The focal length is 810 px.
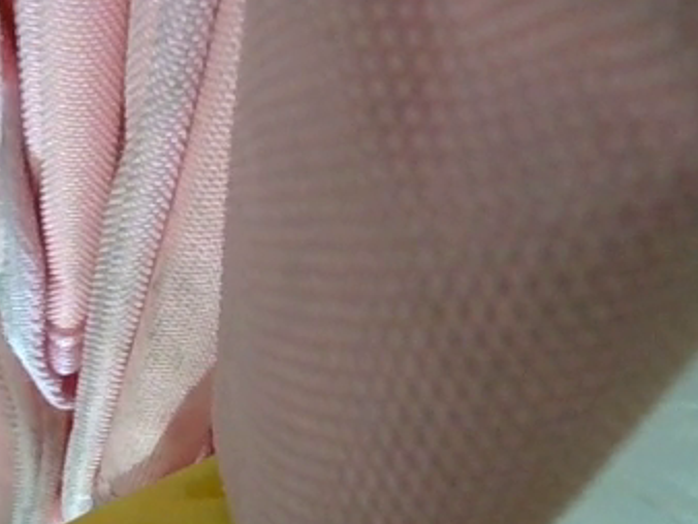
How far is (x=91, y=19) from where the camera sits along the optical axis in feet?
0.357

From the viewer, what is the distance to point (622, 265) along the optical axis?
52 mm

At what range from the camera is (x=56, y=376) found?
14.7 centimetres

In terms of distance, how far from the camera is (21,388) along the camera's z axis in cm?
16.5

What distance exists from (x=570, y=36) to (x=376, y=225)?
0.018 meters

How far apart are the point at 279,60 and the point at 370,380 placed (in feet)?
0.080

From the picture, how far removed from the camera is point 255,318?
66 millimetres

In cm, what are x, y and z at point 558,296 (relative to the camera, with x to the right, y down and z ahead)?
(1.3, 0.2, 5.3)

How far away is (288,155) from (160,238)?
6.2cm

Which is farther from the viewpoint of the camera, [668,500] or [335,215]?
[668,500]

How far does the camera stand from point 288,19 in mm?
59

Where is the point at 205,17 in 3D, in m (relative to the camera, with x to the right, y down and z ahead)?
(-0.018, -0.030, 0.096)

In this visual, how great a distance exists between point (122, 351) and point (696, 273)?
97 millimetres

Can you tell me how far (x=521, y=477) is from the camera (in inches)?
2.28

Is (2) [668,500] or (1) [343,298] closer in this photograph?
(1) [343,298]

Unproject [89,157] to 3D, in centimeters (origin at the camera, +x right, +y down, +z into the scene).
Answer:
(-4.0, -1.6, 12.1)

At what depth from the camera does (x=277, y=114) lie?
0.199ft

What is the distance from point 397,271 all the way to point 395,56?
15mm

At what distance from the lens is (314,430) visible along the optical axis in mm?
62

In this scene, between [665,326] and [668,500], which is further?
[668,500]
